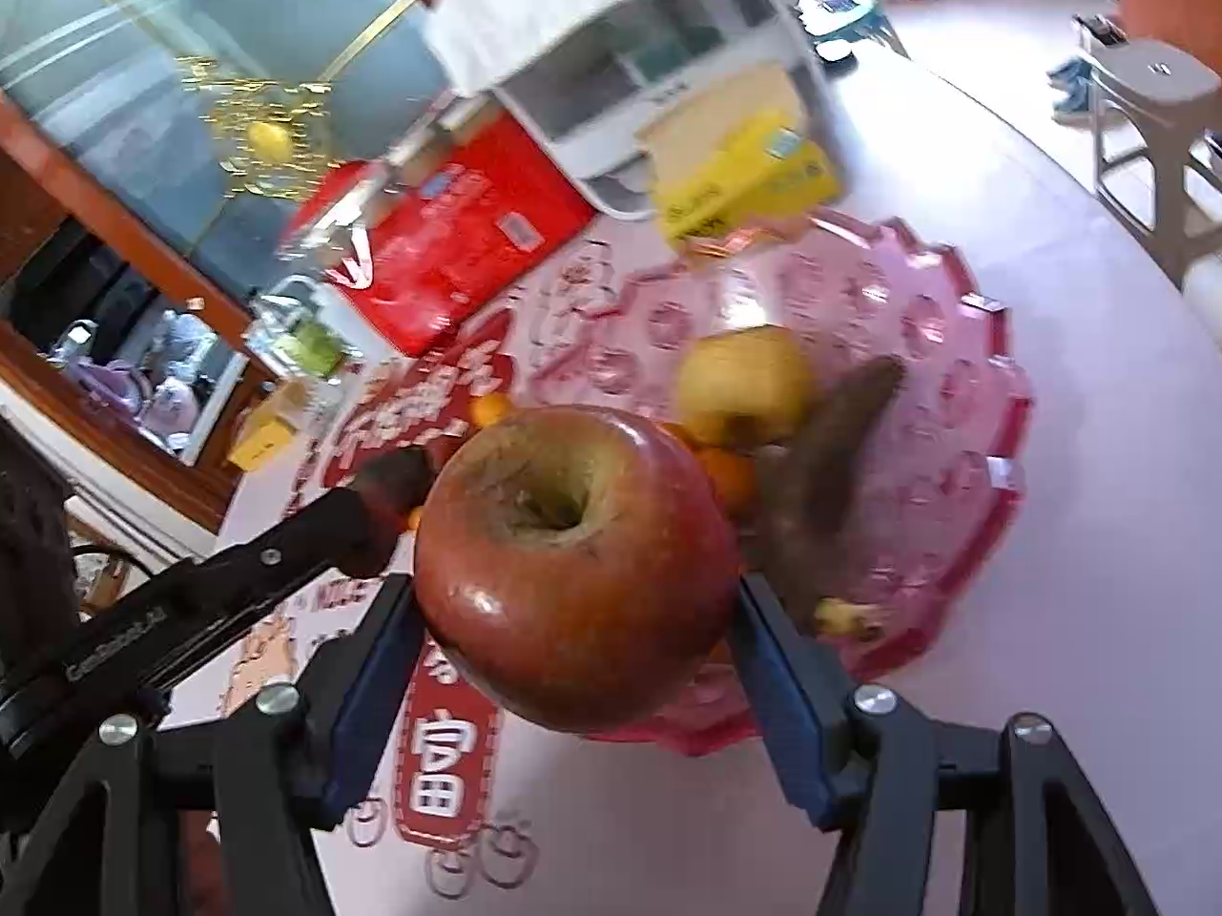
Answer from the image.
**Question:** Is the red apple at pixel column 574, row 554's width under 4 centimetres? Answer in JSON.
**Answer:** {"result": false}

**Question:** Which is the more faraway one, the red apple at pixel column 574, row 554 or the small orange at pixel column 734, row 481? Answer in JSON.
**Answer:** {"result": "small orange"}

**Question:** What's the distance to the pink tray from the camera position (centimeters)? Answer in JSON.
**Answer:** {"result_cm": 19.2}

